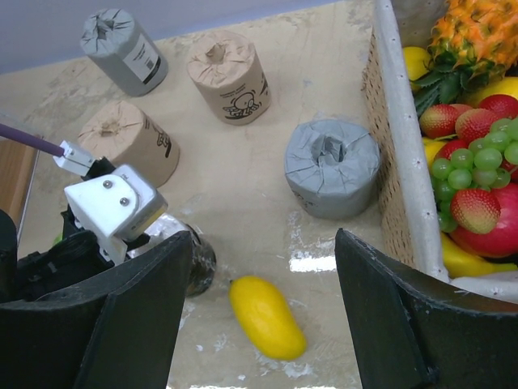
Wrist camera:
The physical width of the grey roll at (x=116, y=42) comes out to 9.9 centimeters.
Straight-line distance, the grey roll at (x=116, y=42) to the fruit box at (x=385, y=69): 43.4 centimeters.
